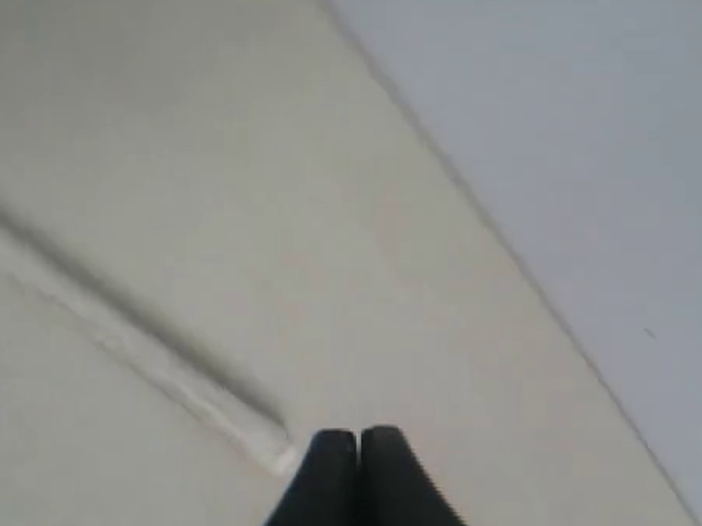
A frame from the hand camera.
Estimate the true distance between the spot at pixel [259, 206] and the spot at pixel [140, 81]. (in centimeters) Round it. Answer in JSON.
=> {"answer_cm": 7}
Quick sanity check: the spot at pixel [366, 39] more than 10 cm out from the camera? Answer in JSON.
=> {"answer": true}
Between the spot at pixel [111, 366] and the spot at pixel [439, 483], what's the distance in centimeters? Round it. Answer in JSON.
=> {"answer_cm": 13}
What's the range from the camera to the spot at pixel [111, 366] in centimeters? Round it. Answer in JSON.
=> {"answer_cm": 28}
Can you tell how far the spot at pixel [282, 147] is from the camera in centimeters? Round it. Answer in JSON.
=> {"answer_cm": 33}
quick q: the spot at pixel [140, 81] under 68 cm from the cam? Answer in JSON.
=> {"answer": true}
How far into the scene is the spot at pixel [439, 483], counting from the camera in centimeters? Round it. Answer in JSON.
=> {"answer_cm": 29}
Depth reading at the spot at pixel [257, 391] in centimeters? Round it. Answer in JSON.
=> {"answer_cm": 29}
